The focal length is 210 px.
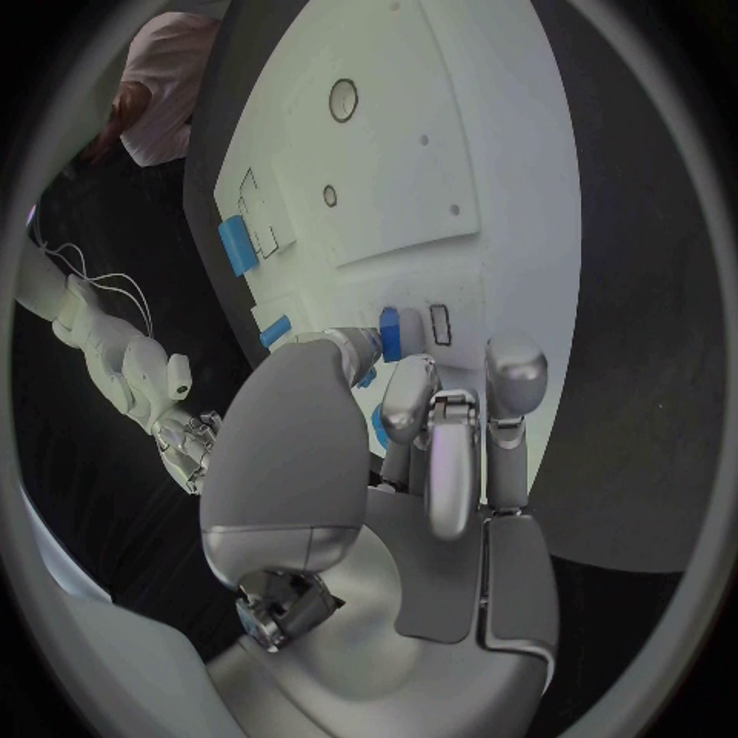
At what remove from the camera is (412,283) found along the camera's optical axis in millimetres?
121

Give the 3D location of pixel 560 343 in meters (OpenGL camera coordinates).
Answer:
(0.101, 0.011, -0.086)

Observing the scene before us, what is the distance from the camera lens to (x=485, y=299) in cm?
10.4

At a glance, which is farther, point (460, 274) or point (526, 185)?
point (460, 274)

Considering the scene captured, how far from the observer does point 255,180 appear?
13.6 centimetres

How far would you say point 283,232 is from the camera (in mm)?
163

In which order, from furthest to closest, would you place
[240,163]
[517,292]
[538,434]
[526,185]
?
[240,163] → [538,434] → [517,292] → [526,185]

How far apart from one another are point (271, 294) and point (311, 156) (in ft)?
0.582

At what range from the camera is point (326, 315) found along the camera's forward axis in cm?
20.6

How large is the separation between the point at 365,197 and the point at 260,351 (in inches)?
17.15

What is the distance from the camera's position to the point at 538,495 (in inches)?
6.09

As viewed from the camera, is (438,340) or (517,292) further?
(438,340)

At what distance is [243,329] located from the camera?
467 millimetres

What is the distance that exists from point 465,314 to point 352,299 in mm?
87

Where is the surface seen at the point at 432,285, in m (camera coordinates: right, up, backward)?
(0.034, 0.039, -0.113)

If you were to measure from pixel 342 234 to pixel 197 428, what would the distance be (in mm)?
322

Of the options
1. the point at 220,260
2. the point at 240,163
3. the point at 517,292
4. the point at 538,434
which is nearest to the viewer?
the point at 517,292

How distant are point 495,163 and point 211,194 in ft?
1.287

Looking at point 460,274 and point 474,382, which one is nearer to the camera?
point 460,274

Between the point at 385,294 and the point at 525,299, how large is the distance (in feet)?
0.283

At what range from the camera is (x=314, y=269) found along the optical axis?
180mm

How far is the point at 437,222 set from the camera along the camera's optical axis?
9.2 centimetres

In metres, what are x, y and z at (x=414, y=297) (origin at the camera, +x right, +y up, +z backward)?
(0.026, 0.036, -0.125)
